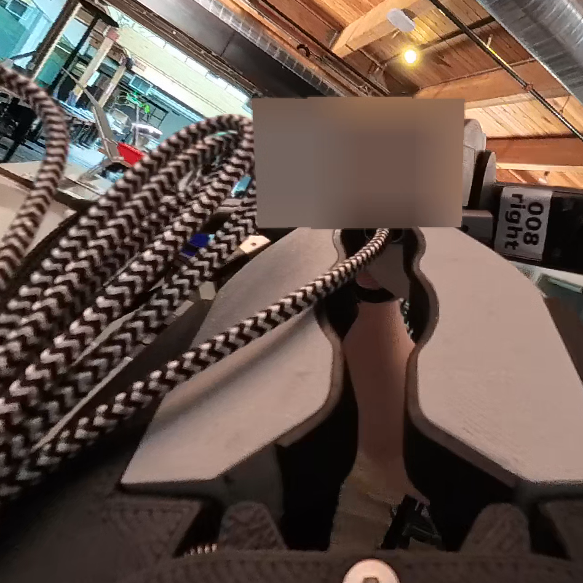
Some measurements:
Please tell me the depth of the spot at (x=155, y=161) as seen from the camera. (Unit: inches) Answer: approx. 4 inches
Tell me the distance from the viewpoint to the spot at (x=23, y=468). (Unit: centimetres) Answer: approx. 7 centimetres
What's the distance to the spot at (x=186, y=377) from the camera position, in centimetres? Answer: approx. 8 centimetres
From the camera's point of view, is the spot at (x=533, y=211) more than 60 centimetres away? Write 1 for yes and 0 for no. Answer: 0
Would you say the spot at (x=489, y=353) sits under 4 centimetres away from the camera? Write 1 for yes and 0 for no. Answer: 0
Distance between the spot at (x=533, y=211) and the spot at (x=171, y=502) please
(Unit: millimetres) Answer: approx. 243 millimetres
